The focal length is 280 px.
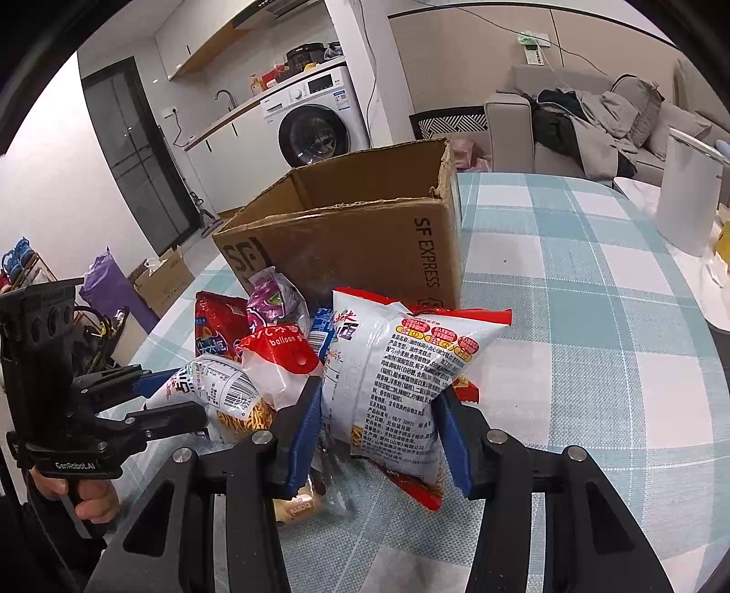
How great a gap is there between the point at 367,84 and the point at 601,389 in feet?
6.35

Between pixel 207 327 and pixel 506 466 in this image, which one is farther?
pixel 207 327

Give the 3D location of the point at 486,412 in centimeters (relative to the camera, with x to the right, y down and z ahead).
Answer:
(6.7, 5.9, 15.6)

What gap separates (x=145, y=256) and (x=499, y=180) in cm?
194.8

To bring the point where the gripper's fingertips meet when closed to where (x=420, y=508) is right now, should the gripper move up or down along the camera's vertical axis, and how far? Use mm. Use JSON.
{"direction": "down", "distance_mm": 68}

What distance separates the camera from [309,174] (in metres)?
0.31

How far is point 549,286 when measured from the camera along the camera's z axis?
0.21m

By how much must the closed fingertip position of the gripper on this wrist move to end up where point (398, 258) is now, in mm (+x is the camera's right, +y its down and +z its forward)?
(12, -73, 46)

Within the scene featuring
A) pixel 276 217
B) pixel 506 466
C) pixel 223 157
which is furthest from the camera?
pixel 223 157

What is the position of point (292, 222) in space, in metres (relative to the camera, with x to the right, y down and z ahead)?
(-0.057, -0.063, 0.176)

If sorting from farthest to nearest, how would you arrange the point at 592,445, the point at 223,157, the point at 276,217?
the point at 223,157 → the point at 276,217 → the point at 592,445

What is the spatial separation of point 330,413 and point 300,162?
2.19 m

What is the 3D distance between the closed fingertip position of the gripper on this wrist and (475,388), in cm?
6.1

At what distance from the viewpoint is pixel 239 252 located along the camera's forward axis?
0.21 m

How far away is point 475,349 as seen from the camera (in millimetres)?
97

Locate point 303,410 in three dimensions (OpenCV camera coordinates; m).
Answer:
(-0.026, 0.033, 0.092)

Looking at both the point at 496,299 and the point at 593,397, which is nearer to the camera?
the point at 593,397

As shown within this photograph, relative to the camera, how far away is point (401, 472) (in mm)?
105

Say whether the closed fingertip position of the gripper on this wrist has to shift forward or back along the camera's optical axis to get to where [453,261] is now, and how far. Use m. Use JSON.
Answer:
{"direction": "forward", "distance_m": 0.037}

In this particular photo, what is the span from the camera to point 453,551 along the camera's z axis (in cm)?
10.2

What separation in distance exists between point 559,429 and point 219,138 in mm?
3047

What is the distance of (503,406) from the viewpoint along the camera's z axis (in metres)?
0.15

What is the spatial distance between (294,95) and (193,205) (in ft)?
5.84

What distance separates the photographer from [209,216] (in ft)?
8.68

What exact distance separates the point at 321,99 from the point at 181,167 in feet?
6.24

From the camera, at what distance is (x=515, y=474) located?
0.193 feet

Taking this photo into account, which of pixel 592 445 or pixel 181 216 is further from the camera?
pixel 181 216
